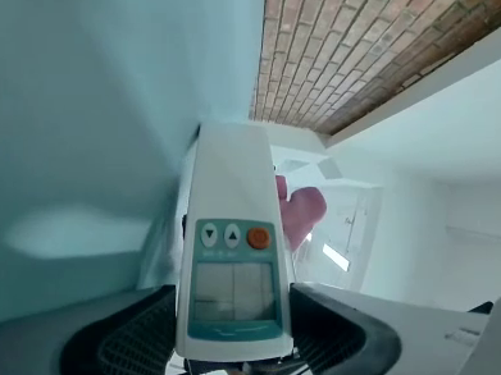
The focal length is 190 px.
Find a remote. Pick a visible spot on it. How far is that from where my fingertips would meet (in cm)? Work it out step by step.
Where the fingertips would meet: pixel (246, 280), depth ≈ 11.0 cm
Remote: pixel (231, 254), depth ≈ 9.3 cm
Ahead = object depth − fingertip depth = 9.3 − 11.0 = -1.7 cm
Right of the fingertips ≈ -0.9 cm
Down from the fingertips ≈ -2.2 cm
Total distance = √(ahead² + right² + down²) = √((-1.7)² + (-0.9)² + (-2.2)²) = 2.9 cm
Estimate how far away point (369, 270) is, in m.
1.591
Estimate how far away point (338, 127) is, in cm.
132.4
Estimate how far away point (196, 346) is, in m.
0.072
